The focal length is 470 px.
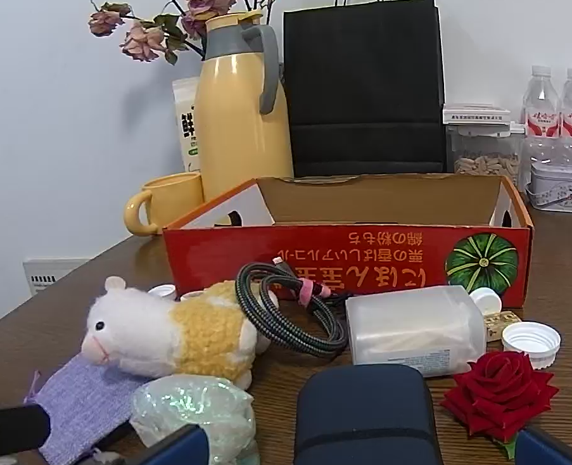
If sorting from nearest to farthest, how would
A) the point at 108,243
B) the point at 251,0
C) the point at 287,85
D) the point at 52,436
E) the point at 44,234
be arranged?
1. the point at 52,436
2. the point at 251,0
3. the point at 287,85
4. the point at 108,243
5. the point at 44,234

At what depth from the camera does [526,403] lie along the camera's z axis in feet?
0.679

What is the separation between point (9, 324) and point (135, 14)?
757mm

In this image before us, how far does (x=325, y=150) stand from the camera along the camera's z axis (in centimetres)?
76.1

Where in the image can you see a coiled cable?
(287,314)

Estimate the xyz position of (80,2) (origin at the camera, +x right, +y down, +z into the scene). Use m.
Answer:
(-0.523, -0.585, 0.996)

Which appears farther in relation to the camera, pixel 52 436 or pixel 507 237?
pixel 507 237

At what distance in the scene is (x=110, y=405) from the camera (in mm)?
270

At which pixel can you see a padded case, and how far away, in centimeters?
[369, 457], 18.1 centimeters

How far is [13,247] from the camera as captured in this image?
4.435 ft

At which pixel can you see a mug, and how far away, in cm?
(166, 203), 69.2 cm

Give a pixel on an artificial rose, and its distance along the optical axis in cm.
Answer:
(499, 393), 21.0 cm

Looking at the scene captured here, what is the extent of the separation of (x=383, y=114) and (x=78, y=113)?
0.783 meters

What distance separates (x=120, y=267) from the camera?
0.594 meters

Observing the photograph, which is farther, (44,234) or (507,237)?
(44,234)

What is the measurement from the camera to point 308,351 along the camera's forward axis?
0.964 ft

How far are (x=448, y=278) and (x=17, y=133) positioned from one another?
1.289 m

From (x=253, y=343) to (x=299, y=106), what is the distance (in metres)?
0.557

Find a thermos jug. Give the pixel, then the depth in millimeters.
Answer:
(242,114), 642 millimeters

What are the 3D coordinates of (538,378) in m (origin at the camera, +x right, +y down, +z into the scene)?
(0.132, 0.074, 0.213)

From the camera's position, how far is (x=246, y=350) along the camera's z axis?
0.275 metres

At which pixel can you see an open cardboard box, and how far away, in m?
(350,254), 0.378 m

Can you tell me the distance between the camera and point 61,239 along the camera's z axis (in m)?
1.240
